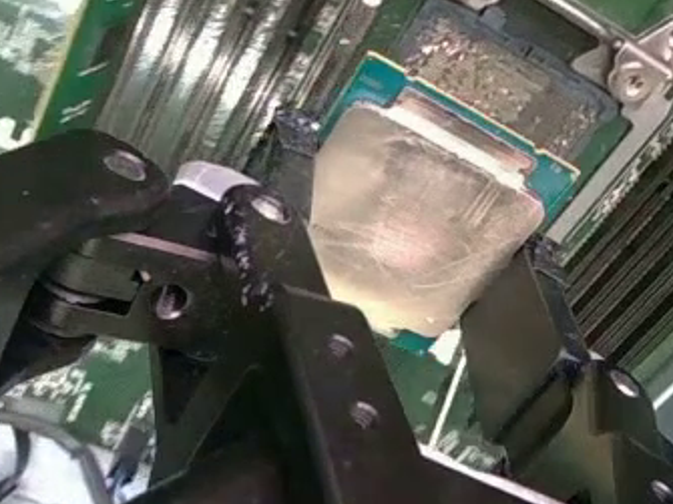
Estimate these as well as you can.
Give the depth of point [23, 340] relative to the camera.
It's roughly 9.5 centimeters from the lens.

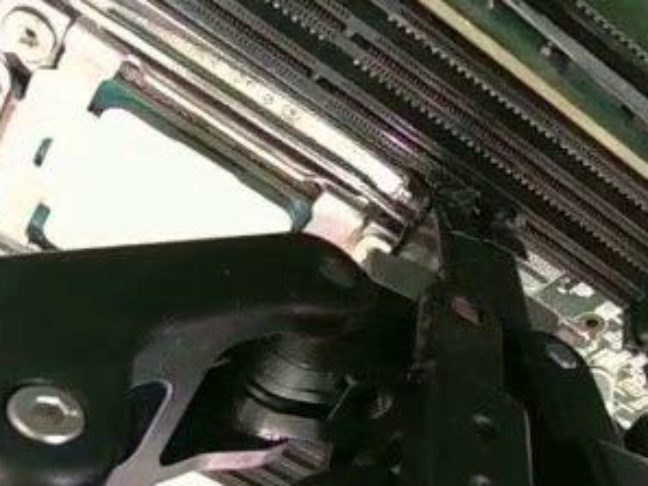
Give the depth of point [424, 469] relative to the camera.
It's roughly 7.9 centimeters from the lens.

